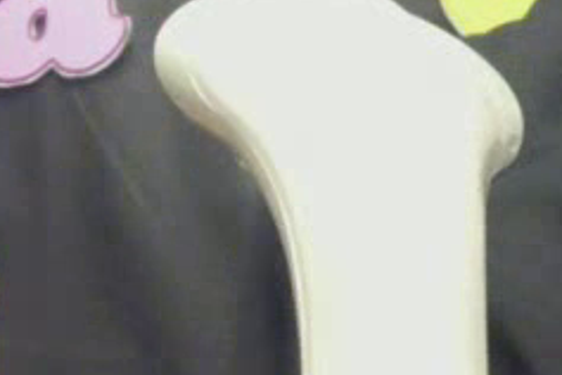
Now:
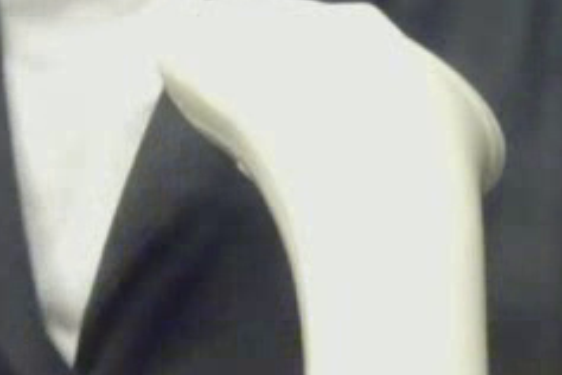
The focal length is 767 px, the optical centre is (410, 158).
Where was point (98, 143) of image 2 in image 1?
out of view
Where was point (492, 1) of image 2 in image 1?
out of view
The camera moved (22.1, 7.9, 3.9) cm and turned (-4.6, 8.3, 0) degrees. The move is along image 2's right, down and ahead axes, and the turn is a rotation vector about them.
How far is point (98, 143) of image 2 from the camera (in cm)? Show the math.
Match in image 1: out of view, so can't triangulate
Depth by eye ~ 27.0 cm
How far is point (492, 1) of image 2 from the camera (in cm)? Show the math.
Match in image 1: out of view, so can't triangulate
Depth by eye ~ 29.6 cm
